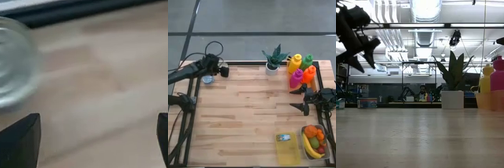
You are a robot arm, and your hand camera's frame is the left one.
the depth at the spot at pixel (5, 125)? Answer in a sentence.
The camera is separated from the spot at pixel (5, 125) by 244 millimeters.
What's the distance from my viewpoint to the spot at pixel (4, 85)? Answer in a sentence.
The distance between the camera and the spot at pixel (4, 85) comes out to 213 millimeters.
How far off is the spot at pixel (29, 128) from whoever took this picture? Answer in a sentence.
From the viewpoint of this photo, the spot at pixel (29, 128) is 88 millimeters away.
